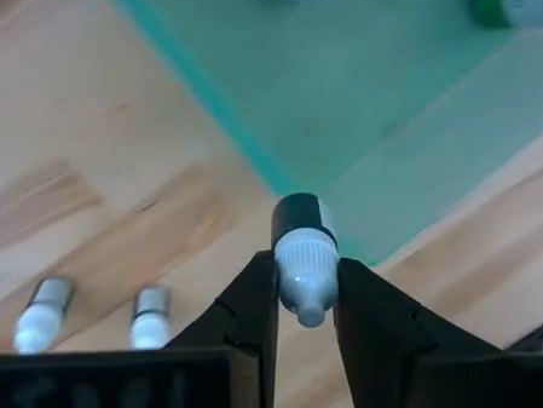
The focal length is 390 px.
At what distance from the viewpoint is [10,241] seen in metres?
0.196

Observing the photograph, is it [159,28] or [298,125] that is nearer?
[159,28]

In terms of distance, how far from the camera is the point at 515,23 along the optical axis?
184mm

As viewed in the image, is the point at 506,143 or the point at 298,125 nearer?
the point at 298,125

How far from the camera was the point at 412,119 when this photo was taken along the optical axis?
22.2 centimetres

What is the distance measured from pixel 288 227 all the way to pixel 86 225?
0.440ft

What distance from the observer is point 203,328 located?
0.065 m

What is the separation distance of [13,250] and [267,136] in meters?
0.142

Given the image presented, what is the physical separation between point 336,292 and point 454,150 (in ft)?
0.586

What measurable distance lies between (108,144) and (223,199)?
0.064 meters

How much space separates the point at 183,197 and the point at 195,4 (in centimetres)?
9.4

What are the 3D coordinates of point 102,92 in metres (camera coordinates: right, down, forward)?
(-0.078, -0.051, 0.180)

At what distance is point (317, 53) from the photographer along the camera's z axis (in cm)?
19.6

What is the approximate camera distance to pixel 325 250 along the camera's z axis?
103 millimetres

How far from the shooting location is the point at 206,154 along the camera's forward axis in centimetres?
20.3

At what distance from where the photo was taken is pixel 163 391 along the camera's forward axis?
36mm

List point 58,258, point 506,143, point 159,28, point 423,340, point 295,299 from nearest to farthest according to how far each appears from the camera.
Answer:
1. point 423,340
2. point 295,299
3. point 159,28
4. point 58,258
5. point 506,143

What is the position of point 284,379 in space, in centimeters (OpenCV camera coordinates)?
(1.0, 12.7, 28.3)

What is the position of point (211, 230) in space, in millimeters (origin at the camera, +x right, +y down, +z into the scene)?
(-34, 15, 220)

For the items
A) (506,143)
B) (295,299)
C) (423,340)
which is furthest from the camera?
(506,143)

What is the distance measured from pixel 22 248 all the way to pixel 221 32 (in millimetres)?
147

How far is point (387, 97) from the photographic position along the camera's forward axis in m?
0.213

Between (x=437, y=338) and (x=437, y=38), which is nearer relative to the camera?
(x=437, y=338)
